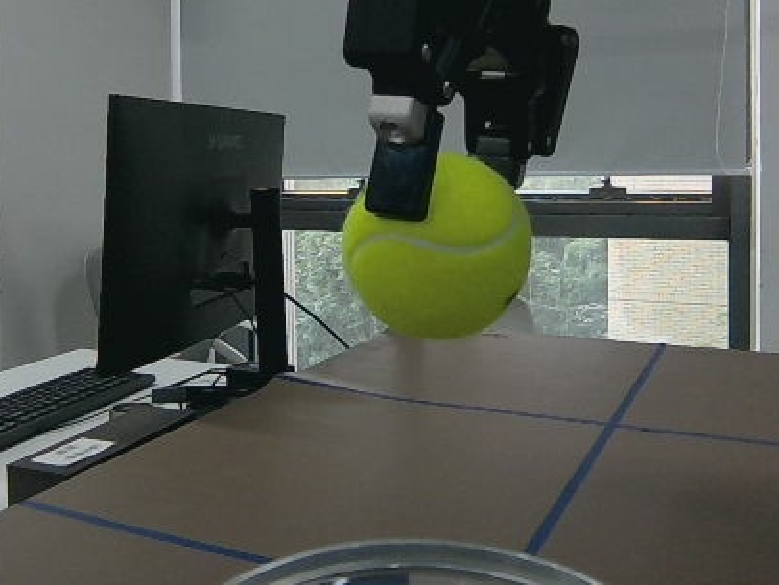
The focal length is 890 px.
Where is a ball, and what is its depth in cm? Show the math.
Position in the image: (436, 244)
Endpoints: (356, 295), (525, 209)
Size in pixels = √((525 - 356)² + (295 - 209)²) = 190 px
Actual size ≈ 6.8 cm
Depth = focal length × actual size / size in pixels = 890 × 6.8 / 190 = 31.9 cm
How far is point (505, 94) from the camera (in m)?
0.363
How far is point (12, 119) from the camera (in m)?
2.306
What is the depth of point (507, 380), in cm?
107.5
